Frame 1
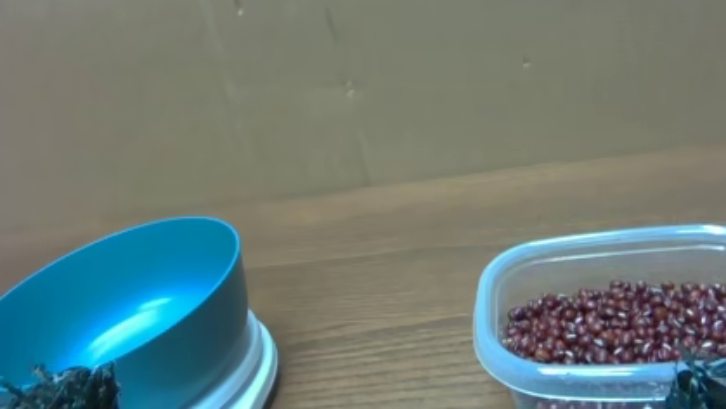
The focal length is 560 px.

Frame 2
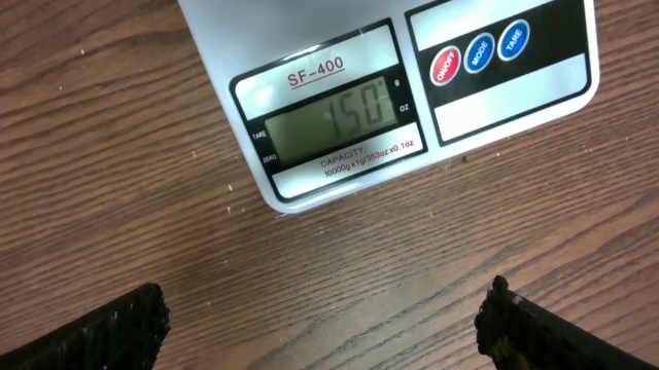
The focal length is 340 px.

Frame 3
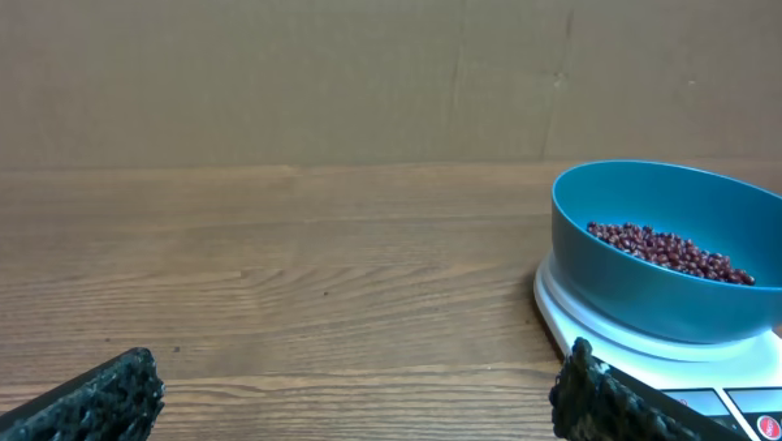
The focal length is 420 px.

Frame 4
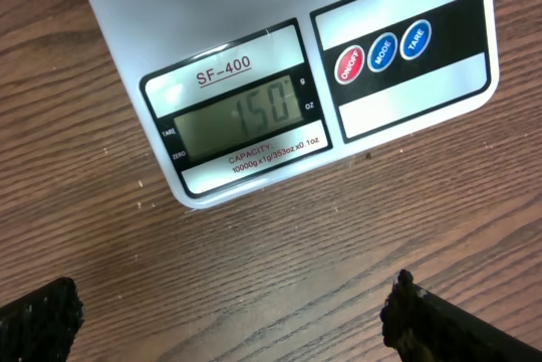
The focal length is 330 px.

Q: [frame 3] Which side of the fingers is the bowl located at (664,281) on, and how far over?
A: right: 167 millimeters
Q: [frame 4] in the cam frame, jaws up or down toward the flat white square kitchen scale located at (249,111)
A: up
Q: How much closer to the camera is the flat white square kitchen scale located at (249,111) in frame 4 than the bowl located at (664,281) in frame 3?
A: 98 millimeters
